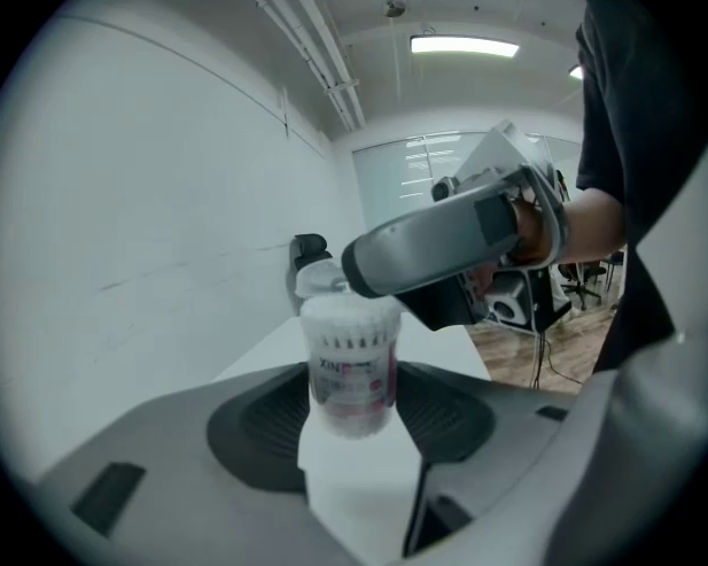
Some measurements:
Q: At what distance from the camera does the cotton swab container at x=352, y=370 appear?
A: 7.5 centimetres, roughly.
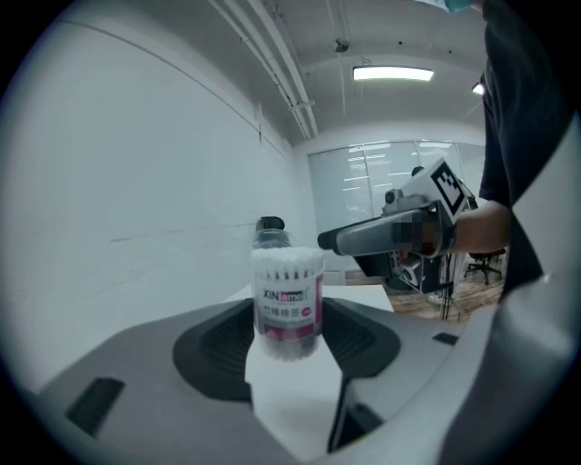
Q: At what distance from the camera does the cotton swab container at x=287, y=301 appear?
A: 7.1 centimetres, roughly.
